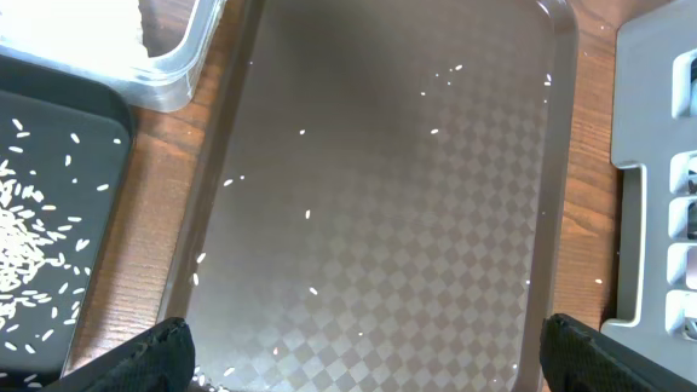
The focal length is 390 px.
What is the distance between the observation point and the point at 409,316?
12.02 inches

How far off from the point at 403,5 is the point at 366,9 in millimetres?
35

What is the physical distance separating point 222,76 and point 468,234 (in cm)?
22.9

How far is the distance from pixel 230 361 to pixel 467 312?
0.613ft

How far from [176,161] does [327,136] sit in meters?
0.107

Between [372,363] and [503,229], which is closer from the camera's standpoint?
[372,363]

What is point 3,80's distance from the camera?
23.5 centimetres

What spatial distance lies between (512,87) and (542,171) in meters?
0.082

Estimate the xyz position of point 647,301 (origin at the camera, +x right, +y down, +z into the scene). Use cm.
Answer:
(26.0, 9.2, 32.7)

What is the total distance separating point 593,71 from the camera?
1.298 feet

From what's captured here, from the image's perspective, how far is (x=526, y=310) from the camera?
1.109 ft

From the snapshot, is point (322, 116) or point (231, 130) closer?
point (231, 130)

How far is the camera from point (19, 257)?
9.25 inches

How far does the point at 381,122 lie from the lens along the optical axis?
0.315 meters

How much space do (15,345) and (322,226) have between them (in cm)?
19.3

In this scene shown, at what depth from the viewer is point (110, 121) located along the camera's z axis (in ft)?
0.841

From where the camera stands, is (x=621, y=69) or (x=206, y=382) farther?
(x=621, y=69)

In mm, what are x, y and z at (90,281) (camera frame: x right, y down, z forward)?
(-157, 52, 243)

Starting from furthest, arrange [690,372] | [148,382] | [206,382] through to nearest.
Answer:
[690,372]
[206,382]
[148,382]

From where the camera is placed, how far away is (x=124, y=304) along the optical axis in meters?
0.251

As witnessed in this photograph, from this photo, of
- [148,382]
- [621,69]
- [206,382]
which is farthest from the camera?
[621,69]

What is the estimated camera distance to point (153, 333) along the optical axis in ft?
0.274

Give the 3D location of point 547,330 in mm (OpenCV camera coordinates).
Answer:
(45, 31, 87)
